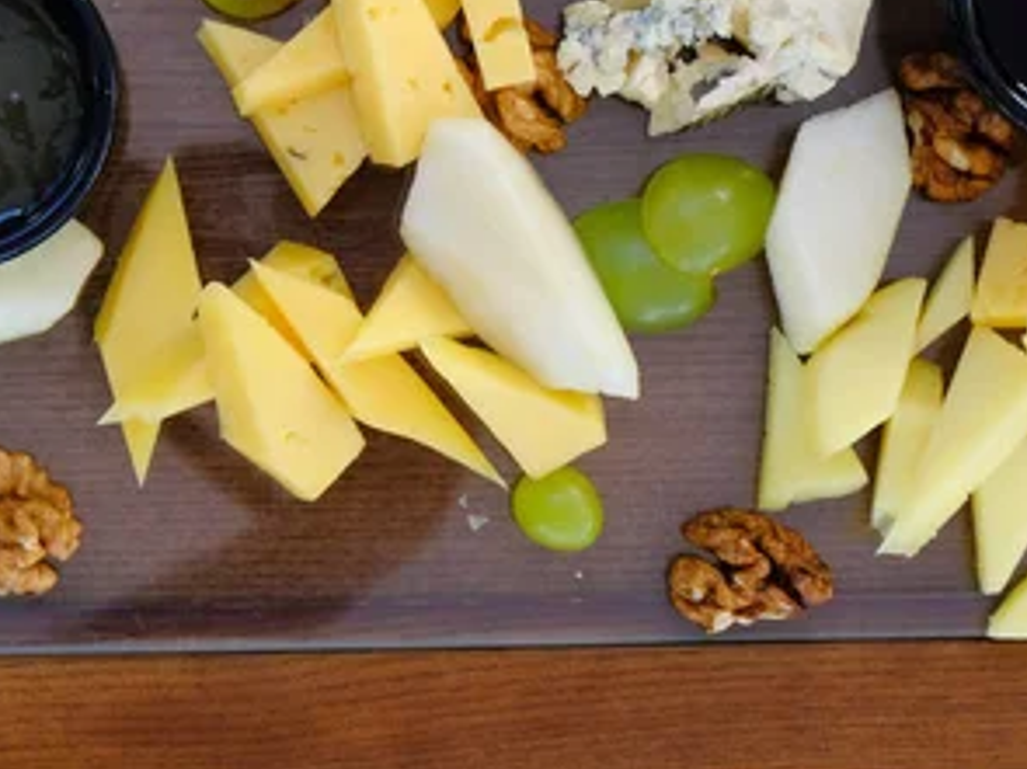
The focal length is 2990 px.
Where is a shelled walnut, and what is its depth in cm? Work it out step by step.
Position in the image: (746, 572)
Opposite edges: (670, 572), (826, 572)
Size in pixels = 826 - 670 = 156 px
Actual size ~ 2.9 cm
Distance from the camera = focal length * actual size / size in pixels = 2990 * 2.9 / 156 = 55.6 cm
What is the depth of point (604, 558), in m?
0.570
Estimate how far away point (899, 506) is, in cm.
56.4
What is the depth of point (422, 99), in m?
0.551
